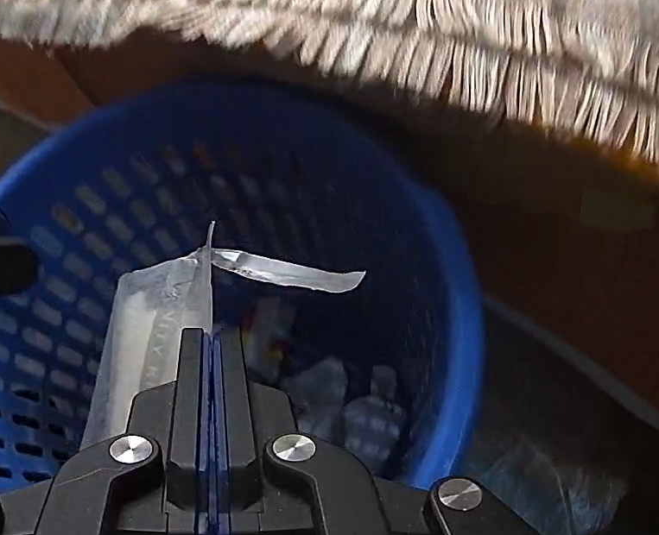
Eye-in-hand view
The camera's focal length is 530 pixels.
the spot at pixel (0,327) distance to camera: 24.8 centimetres
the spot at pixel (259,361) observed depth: 40.7 centimetres
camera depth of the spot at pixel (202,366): 10.5 centimetres
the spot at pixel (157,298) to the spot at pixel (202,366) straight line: 5.3 centimetres
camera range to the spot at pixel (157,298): 15.1 centimetres
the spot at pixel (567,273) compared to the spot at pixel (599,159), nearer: The spot at pixel (599,159)
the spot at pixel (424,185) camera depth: 19.0 centimetres
